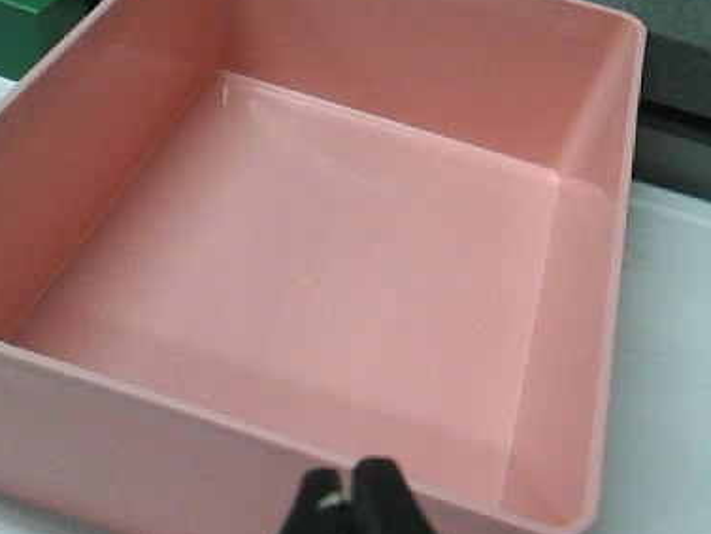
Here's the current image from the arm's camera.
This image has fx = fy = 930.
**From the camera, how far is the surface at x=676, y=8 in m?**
0.516 metres

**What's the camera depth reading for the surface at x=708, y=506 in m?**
0.397 metres

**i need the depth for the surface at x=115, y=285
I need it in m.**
0.422 metres

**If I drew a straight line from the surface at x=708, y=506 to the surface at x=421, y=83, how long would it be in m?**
0.271 metres

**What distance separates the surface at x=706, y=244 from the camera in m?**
0.526 metres

